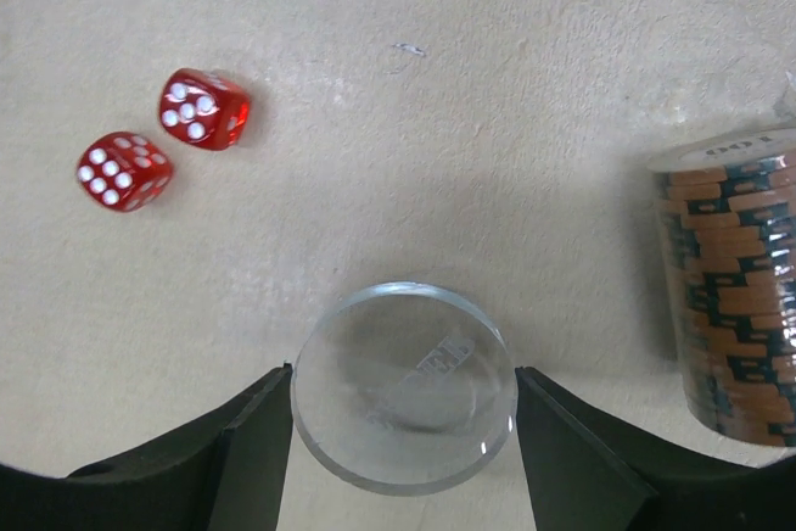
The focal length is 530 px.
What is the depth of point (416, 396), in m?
0.156
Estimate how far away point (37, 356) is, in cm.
19.0
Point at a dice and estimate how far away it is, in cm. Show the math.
Location: (206, 105)
Endpoints: (189, 144), (216, 75)
Apparent size = sqrt((216 - 189)^2 + (144 - 75)^2) = 74 px
Physical size: about 2.0 cm
Depth = focal length * physical size / apparent size = 530 * 2.0 / 74 = 14.3 cm
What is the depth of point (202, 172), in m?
0.161
